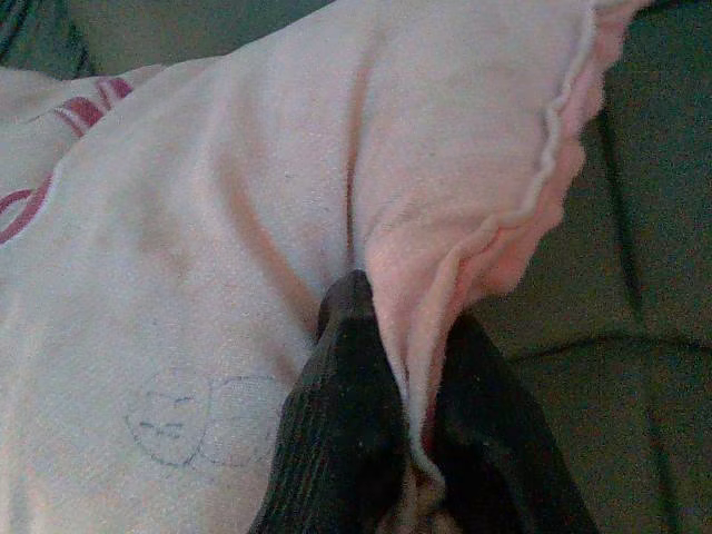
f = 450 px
Camera-to-hem at <446, 299> range, in mm? Format: JSON
Answer:
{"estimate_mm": 66}
Tell me the distance between the camera and the point at <433, 288>. I need it in mm. Format: JSON
Answer:
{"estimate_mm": 67}
which one closer to camera, the point at <60, 345> or the point at <334, 65>? Format: JSON
Answer:
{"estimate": "point at <60, 345>"}
The point at <145, 336>: less than 200 millimeters from camera? Format: JSON
Answer:
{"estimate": true}
Estimate how far from the lens the point at <239, 245> is. I need it in mm. Format: JSON
Answer:
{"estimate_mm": 106}
Which is the more distant of the point at <130, 186> and the point at <384, 179>? Format: JSON
Answer:
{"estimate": "point at <130, 186>"}
